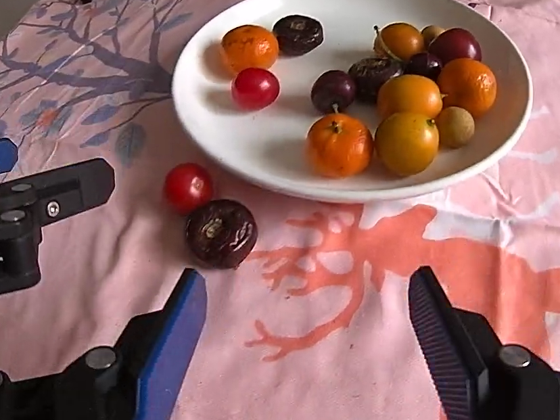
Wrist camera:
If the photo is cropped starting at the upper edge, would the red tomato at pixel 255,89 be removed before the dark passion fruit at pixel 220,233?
yes
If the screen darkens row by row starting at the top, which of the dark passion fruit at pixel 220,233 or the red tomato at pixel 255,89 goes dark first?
the red tomato
